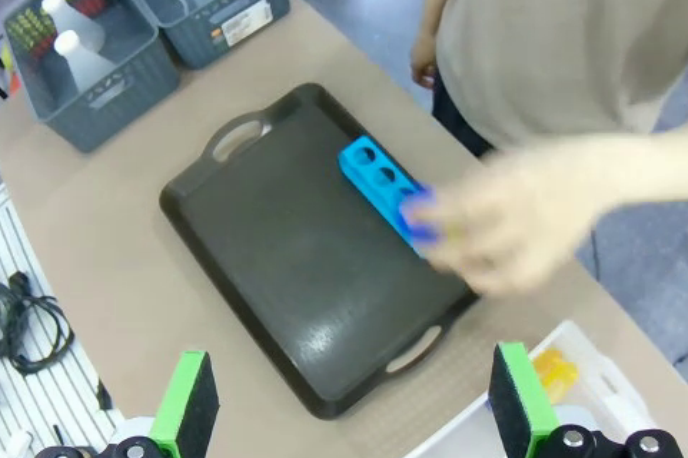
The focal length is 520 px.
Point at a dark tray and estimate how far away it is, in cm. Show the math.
Pixel: (331, 291)
Edges: (233, 307), (372, 206)
Apparent span = √((372 − 233)² + (307 − 206)²) = 172 px
Real span ≈ 22.3 cm
Depth = focal length × real span ÷ apparent span = 520 × 22.3 ÷ 172 = 67.4 cm
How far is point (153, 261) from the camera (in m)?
0.693
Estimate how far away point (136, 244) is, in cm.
70.5
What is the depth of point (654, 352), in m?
0.584
